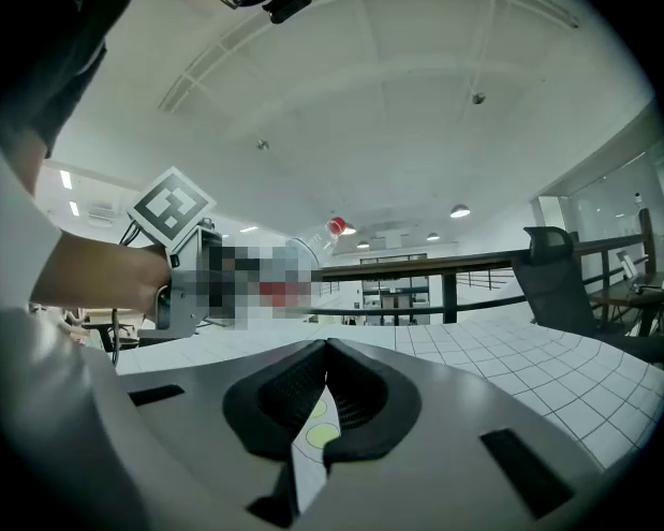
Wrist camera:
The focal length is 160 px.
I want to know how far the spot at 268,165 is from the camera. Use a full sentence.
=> The distance between the camera and the spot at 268,165 comes out to 2.99 metres.
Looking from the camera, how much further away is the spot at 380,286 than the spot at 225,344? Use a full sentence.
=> The spot at 380,286 is farther from the camera than the spot at 225,344 by 7.45 metres.
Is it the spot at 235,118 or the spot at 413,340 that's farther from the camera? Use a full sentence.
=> Out of the spot at 235,118 and the spot at 413,340, the one further from the camera is the spot at 235,118.
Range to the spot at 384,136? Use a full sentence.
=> From the viewpoint of this photo, the spot at 384,136 is 2.49 metres away.
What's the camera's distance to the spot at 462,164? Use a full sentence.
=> The spot at 462,164 appears at a camera distance of 2.84 metres.
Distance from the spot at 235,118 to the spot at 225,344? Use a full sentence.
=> The real-world distance between the spot at 225,344 and the spot at 235,118 is approximately 3.18 metres.
